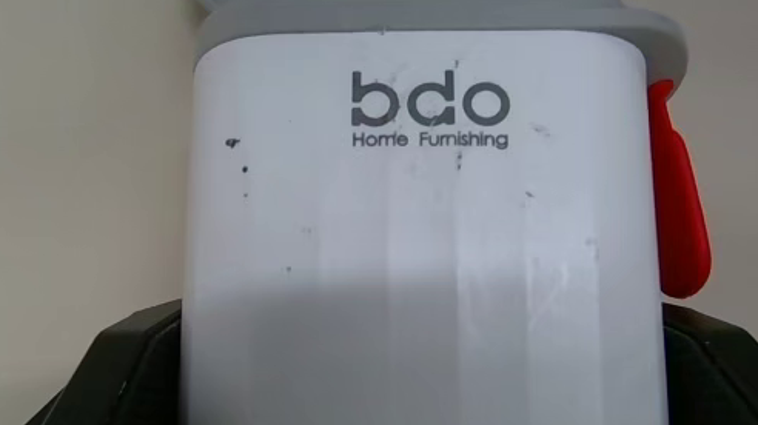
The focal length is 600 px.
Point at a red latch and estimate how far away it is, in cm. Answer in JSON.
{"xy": [677, 204], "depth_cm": 8.0}
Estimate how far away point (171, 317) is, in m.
0.08
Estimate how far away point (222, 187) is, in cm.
7.4
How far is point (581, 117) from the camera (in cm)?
7.2
